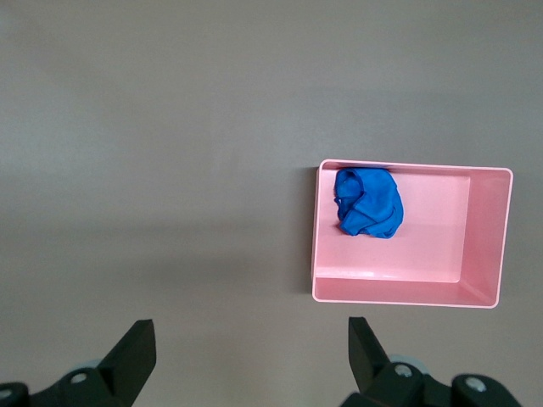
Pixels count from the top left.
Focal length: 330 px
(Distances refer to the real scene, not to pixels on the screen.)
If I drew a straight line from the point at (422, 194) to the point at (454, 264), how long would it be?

16 cm

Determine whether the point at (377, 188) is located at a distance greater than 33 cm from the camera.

yes

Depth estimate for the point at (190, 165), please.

64 cm

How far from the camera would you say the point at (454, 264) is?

66 cm

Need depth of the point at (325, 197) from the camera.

65 cm

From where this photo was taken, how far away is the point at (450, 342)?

68 cm

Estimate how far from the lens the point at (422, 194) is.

64 cm

